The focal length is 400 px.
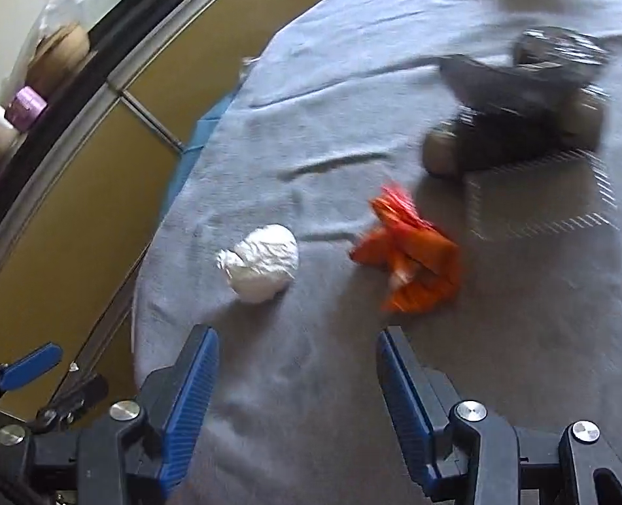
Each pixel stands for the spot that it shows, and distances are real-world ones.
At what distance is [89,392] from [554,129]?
0.308m

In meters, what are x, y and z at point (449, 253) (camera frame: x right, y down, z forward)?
(0.067, 0.001, 0.187)

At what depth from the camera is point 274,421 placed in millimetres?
222

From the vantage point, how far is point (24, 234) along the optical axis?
1.525 feet

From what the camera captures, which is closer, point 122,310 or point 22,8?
point 122,310

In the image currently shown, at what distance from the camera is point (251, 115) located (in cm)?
43.6

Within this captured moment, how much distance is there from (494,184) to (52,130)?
1.752 feet

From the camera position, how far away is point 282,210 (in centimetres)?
31.8

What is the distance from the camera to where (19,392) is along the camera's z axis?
0.522m

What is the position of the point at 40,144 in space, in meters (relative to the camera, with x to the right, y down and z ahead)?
(-0.368, -0.142, 0.443)

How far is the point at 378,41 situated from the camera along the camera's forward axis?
38.2 cm

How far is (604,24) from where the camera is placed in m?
0.224

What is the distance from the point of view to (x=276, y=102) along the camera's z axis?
1.395 feet

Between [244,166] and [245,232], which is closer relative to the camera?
[245,232]

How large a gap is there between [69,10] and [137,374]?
836 mm

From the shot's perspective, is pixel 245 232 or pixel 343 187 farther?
pixel 245 232

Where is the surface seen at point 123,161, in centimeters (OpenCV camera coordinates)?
(-27.5, -13.2, 53.5)

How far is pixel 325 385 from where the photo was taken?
0.218 m

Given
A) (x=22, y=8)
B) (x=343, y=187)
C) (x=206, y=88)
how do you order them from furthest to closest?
1. (x=22, y=8)
2. (x=206, y=88)
3. (x=343, y=187)

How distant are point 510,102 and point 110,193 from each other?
0.540 metres

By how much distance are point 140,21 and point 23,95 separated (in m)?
0.209

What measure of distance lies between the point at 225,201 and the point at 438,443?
1.079ft

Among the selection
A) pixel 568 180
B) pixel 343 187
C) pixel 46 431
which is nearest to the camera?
pixel 568 180
